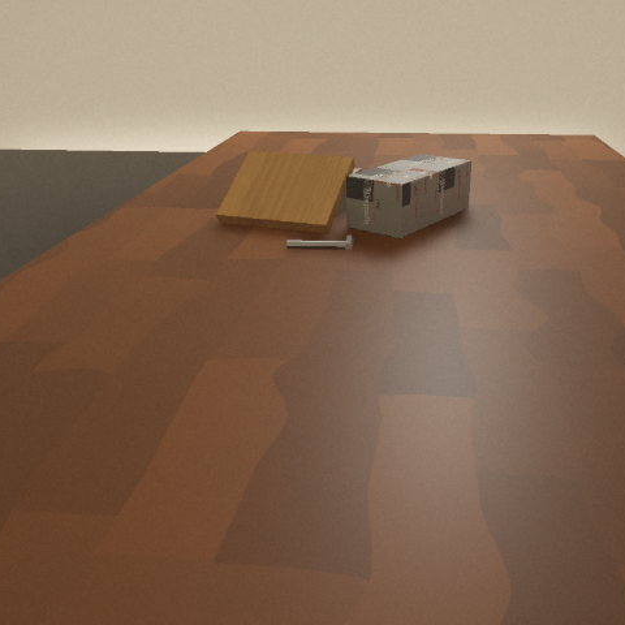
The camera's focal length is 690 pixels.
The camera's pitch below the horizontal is 23 deg.
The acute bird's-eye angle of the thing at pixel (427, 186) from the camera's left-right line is 51 deg.
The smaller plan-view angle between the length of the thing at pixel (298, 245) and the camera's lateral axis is 5 deg.
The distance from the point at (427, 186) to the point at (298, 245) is 12.3 centimetres.
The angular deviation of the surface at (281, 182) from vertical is 57 deg.
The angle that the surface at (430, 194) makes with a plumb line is 0 deg.
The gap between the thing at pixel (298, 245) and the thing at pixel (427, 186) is 2.9 centimetres.
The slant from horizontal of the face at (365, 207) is 90 deg.
